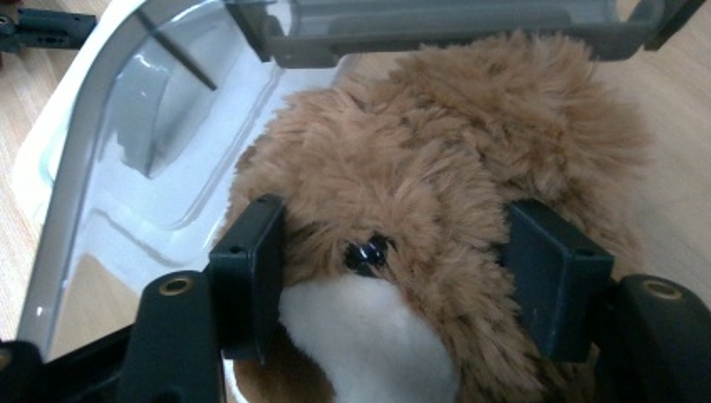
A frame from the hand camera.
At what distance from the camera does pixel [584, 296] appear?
about 7.1 cm
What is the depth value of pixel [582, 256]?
about 6.9 cm
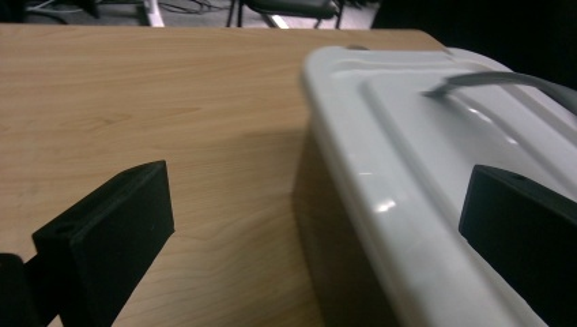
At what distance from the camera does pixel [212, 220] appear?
about 25.0 cm
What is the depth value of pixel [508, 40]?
about 112.9 cm
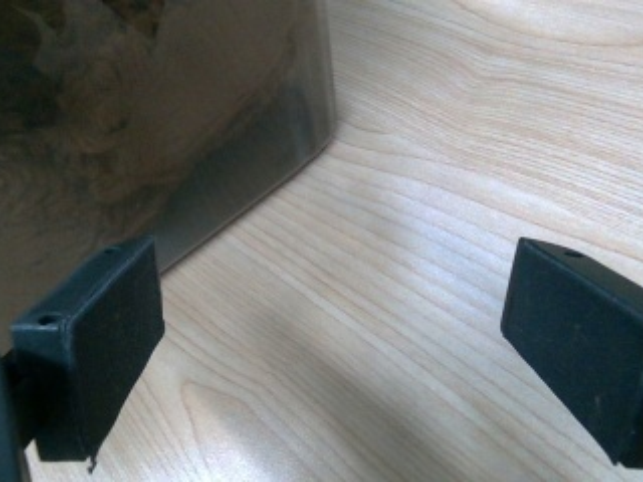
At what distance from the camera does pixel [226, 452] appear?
about 13.6 cm
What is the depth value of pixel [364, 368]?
about 14.3 cm
